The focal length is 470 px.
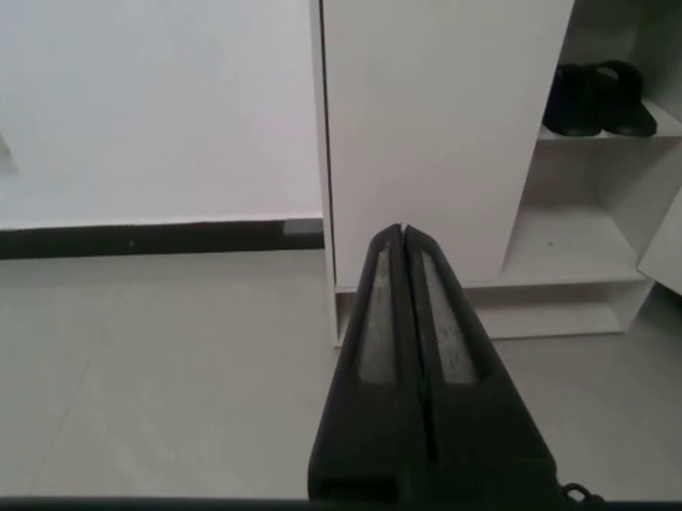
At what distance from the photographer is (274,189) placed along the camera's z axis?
3.028 feet

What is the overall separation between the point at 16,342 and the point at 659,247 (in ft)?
3.59

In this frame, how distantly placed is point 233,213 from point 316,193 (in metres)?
0.17

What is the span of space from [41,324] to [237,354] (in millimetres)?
382

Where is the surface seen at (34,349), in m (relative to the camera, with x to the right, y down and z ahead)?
(-0.541, 0.168, 0.853)

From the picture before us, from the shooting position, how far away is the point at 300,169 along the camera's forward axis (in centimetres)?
89.6

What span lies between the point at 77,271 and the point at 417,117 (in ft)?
2.57

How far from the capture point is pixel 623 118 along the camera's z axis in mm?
638

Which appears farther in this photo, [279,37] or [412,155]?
[279,37]

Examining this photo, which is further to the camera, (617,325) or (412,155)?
(617,325)

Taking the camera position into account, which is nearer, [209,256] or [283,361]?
[283,361]

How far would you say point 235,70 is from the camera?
2.542ft

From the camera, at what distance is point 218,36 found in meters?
0.74

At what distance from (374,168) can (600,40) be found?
50.0cm

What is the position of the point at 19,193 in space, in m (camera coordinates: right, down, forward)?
(-0.608, -0.117, 0.915)

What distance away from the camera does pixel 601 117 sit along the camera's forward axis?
2.120 ft

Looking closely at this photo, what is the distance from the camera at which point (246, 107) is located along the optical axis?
81.6 centimetres

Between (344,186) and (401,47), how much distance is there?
0.17 meters

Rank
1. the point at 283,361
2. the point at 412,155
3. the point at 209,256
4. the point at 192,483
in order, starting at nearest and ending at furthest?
the point at 412,155
the point at 192,483
the point at 283,361
the point at 209,256

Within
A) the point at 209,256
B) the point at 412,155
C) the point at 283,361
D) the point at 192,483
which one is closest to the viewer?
the point at 412,155

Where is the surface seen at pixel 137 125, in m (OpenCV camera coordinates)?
(-0.353, -0.226, 0.834)

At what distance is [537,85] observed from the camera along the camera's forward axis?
51.6cm

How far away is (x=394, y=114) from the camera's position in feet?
1.72
